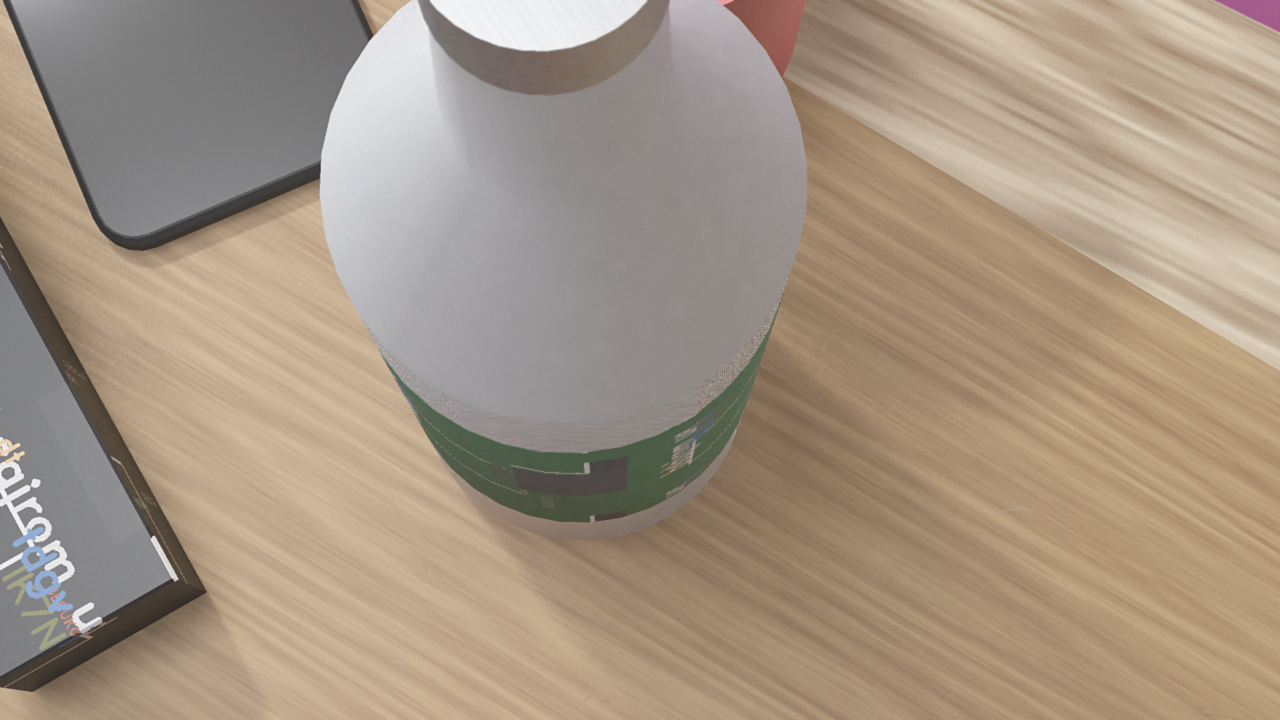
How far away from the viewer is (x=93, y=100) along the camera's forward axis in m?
0.555

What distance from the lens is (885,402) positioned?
55.3 centimetres

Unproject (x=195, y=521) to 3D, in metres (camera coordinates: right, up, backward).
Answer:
(-0.102, -0.037, -0.547)

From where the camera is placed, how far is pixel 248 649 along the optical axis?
0.542 metres

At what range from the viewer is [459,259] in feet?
1.099

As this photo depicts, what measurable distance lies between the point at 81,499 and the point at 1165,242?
25.5cm

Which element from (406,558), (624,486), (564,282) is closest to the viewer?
(564,282)

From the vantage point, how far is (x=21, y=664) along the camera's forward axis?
1.653 ft

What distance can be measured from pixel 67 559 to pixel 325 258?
96 millimetres

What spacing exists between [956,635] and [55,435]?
0.206 metres

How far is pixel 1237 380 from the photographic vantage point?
555mm

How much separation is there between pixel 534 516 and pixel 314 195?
10.5cm

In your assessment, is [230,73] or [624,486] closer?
[624,486]

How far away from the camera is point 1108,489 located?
0.550 meters

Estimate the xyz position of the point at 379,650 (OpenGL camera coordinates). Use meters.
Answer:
(-0.059, -0.066, -0.542)

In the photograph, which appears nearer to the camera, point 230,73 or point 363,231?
point 363,231

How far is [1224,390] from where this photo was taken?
55.4 centimetres

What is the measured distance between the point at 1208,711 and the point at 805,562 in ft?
0.320

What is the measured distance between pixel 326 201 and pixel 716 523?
0.203 metres

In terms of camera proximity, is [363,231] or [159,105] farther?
[159,105]

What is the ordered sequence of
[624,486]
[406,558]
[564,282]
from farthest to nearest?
[406,558] → [624,486] → [564,282]

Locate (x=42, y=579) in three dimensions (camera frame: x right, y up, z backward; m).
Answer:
(-0.127, -0.047, -0.507)

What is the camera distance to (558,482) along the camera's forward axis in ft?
1.441
